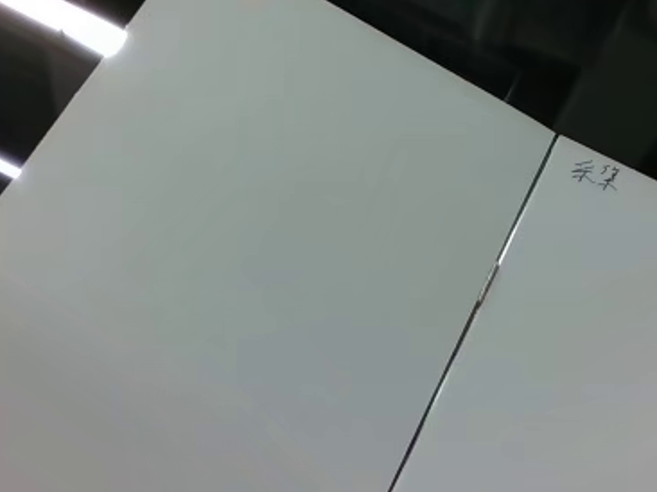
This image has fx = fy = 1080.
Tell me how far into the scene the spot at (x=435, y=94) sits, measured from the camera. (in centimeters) Close to 103.0 centimeters.
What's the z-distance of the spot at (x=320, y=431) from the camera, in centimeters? Its depth is about 88.3 centimeters.
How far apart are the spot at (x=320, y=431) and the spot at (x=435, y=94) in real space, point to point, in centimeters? I get 34.8 centimeters.
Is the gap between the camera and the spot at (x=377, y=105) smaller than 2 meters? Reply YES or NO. YES.
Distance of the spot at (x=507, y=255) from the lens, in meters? It's about 0.977 meters away.
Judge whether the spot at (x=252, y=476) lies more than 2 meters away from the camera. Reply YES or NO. NO.
